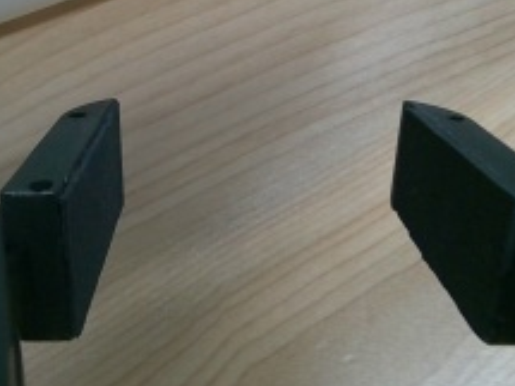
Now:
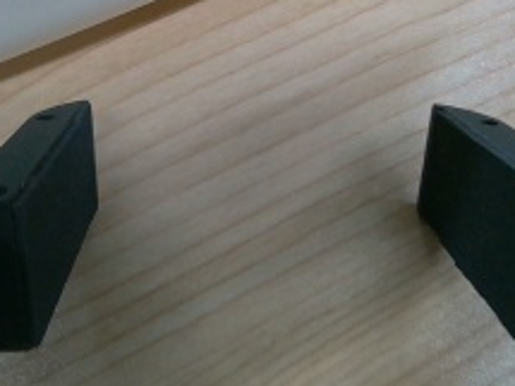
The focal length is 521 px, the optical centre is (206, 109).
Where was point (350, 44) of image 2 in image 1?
[274, 20]
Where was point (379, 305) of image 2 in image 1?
[287, 205]
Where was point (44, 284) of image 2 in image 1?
on the gripper
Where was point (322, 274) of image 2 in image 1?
[247, 184]
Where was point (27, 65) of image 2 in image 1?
[17, 27]
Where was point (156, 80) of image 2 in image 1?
[124, 42]
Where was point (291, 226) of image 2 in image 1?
[226, 151]
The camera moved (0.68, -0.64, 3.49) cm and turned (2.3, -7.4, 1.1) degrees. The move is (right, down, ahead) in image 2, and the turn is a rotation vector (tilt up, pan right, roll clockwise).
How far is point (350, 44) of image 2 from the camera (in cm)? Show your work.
Same point in image 1: (274, 20)
Lens distortion: small
Corrected for the turn = (274, 20) rotated by (-2.3, 7.4, -1.1) degrees = (342, 37)
Shift in x = 342 - 350 = -8 px, too small to triangulate
Estimated depth ≈ 12.4 cm
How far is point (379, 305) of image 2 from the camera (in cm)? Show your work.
Same point in image 1: (287, 205)
Lens distortion: small
Corrected for the turn = (287, 205) rotated by (-2.3, 7.4, -1.1) degrees = (361, 228)
Shift in y = 228 - 305 = -77 px
Pixels from centre = 228 - 109 = 119 px
Depth = (focal length · move down - pixels from centre · move ahead) / shift = (521 · (-0.64) - 119 · 3.49) / (-77) = (-333.44 - 415.31) / (-77) = -748.75 / (-77) = 9.7 cm
